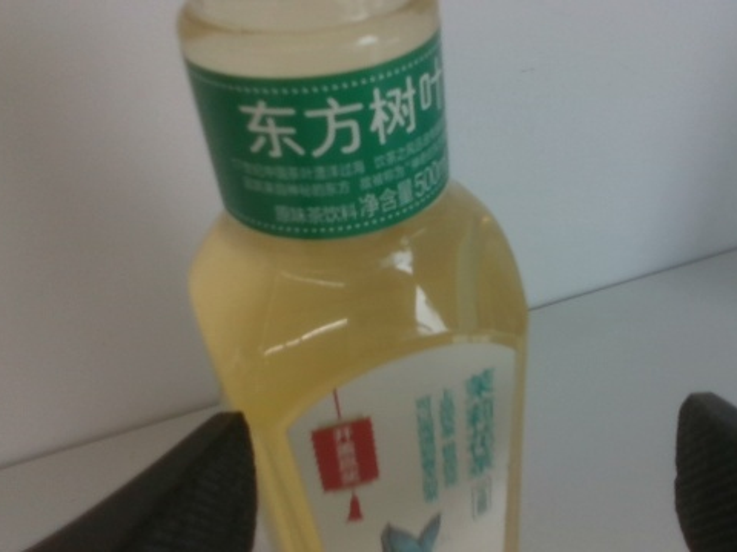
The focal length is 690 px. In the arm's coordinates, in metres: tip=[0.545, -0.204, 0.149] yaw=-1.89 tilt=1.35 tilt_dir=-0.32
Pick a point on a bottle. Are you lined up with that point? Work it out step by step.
Bottle: pixel (360, 324)
Spot straight below the gripper: below the picture
Offset right in the picture: about -0.037 m
Offset up in the picture: about 0.122 m
Picture right, in the arm's axes = (cos(yaw), sin(yaw)) = (cos(-1.89), sin(-1.89)) = (-0.314, -0.949)
Picture up, in the arm's axes = (-sin(yaw), cos(yaw)) = (0.949, -0.314)
Move = offset right * picture right + offset up * picture up = -0.037 * (-0.314, -0.949) + 0.122 * (0.949, -0.314) = (0.127, -0.003) m
New position = tip + move = (0.545, -0.204) + (0.127, -0.003) = (0.672, -0.207) m
Length of the move = sqrt(0.127^2 + (-0.003)^2) = 0.127 m
Lined up (within 0.02 m)? 0.127 >= 0.02, so no
